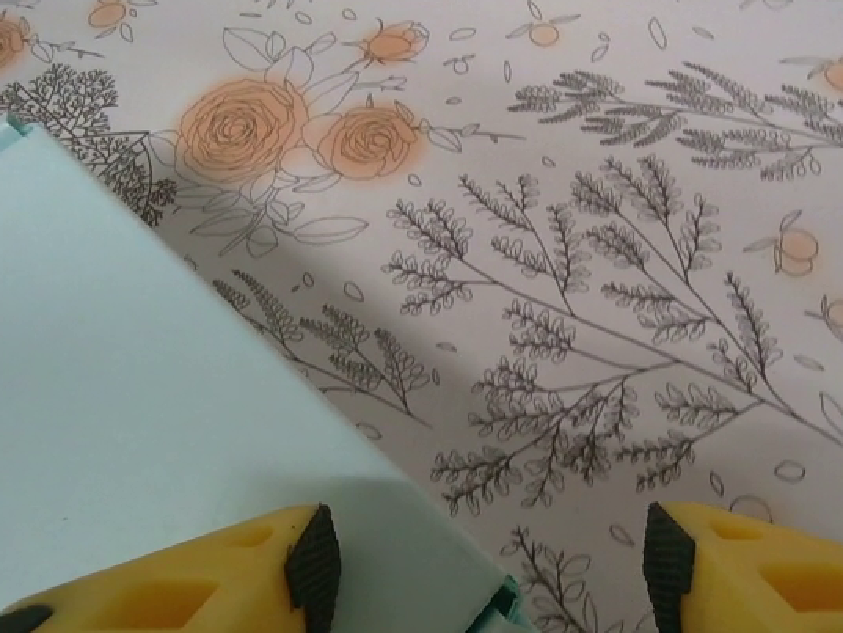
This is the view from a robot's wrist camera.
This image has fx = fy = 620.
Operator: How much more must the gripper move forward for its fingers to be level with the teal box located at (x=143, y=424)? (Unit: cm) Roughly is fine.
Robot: 2 cm.
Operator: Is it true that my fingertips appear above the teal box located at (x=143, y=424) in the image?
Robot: No.
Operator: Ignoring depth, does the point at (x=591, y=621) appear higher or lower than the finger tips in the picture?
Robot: Lower.
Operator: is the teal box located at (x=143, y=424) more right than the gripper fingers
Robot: No.
